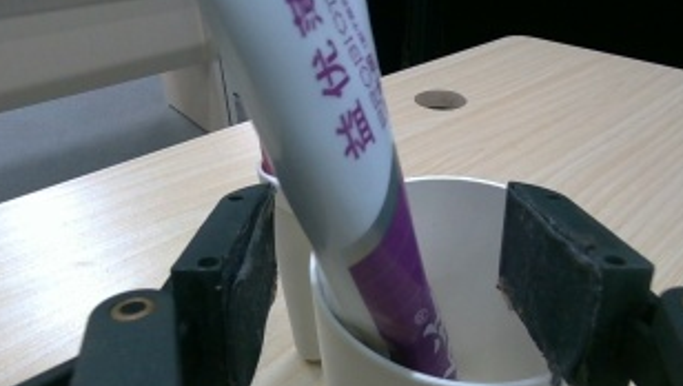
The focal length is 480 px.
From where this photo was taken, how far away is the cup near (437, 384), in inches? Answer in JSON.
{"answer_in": 3.2}
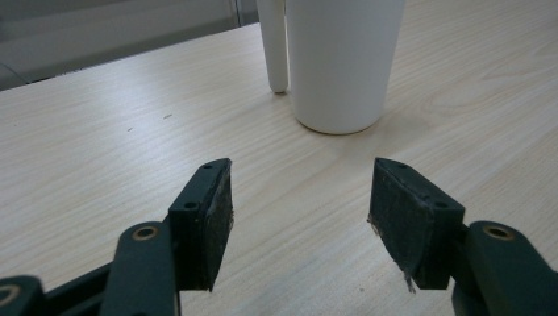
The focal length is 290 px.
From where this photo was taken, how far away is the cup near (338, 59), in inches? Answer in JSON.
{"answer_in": 6.6}
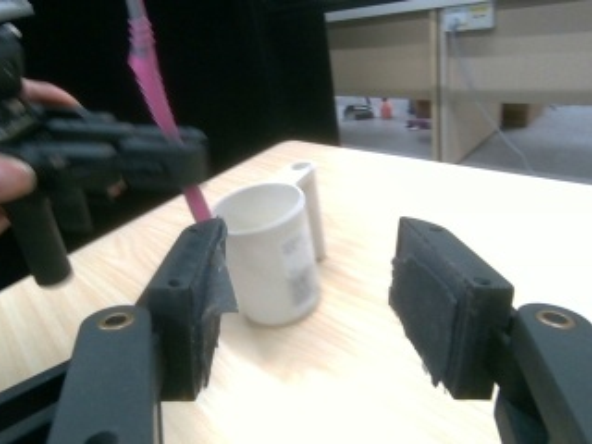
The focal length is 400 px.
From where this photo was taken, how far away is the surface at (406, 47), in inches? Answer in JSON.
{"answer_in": 65.7}
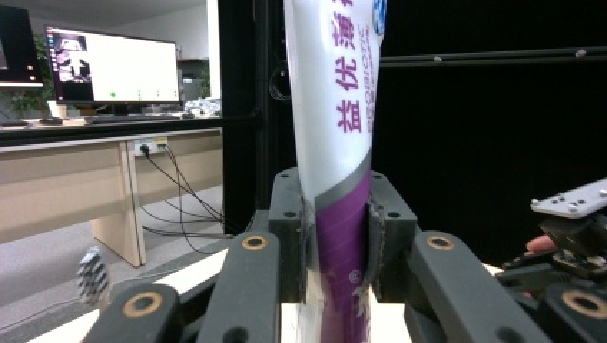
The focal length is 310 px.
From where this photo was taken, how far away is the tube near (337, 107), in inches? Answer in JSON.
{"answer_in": 3.1}
